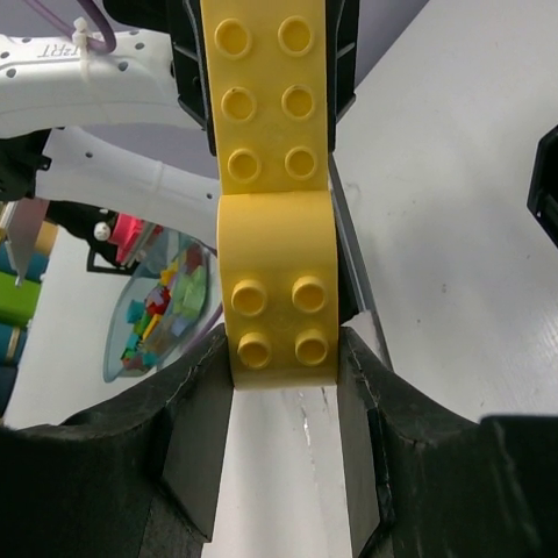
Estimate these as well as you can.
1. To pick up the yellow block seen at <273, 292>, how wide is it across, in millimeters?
30 mm
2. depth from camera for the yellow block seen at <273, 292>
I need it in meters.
0.122 m
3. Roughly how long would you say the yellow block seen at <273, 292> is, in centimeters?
5.5 cm
